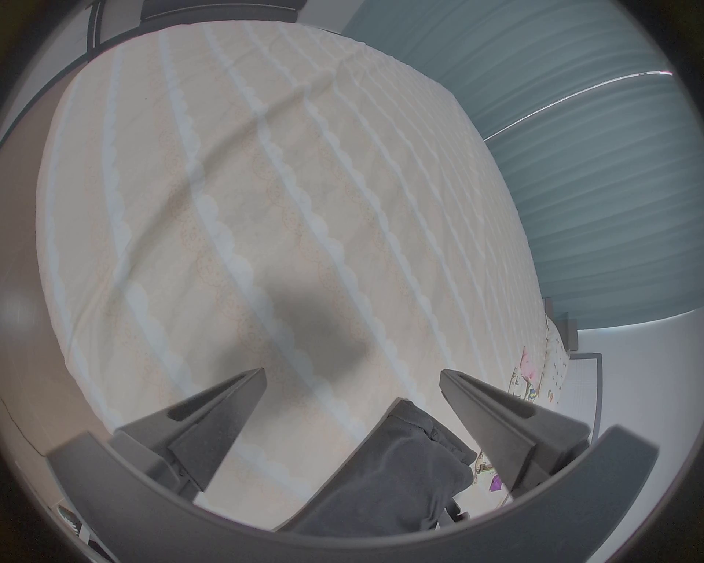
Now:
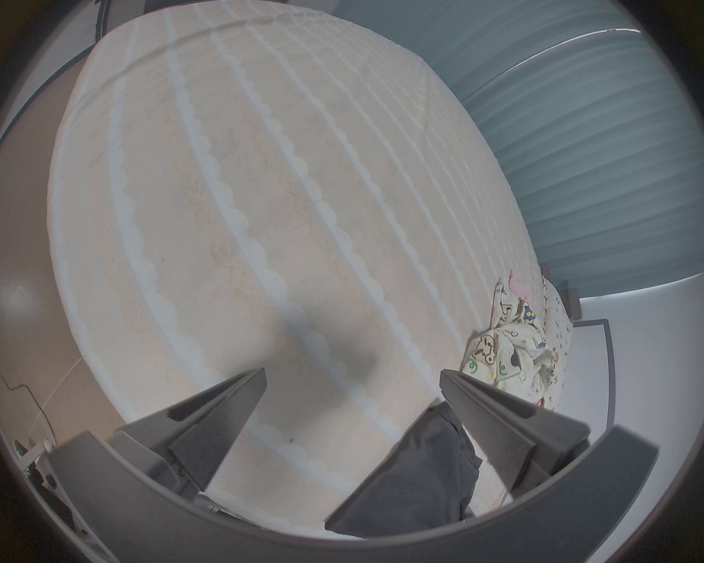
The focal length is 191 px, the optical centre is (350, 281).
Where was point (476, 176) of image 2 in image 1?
[510, 270]
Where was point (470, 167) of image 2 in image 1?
[507, 263]
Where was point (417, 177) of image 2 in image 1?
[480, 335]
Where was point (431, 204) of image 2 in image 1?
[484, 354]
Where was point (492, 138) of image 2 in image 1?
[511, 178]
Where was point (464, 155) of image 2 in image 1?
[504, 251]
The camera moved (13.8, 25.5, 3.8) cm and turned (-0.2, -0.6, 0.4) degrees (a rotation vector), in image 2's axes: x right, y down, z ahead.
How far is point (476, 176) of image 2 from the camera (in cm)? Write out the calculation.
Match in image 1: (510, 270)
Lens distortion: too large to triangulate
Depth by eye: about 43.3 cm
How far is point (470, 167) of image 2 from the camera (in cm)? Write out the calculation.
Match in image 1: (507, 263)
Lens distortion: too large to triangulate
Depth by eye: about 42.0 cm
